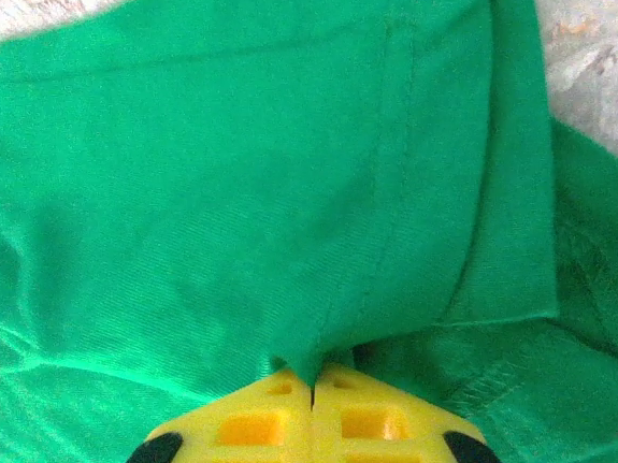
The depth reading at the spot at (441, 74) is eighty-two millimetres.
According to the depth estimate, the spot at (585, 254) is eighty millimetres from the camera.
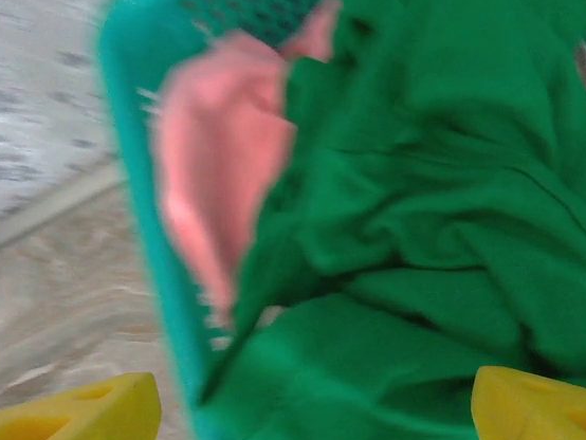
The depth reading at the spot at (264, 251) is one hundred sixty-two millimetres.
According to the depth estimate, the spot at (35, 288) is three hundred thirty-eight millimetres from the camera.
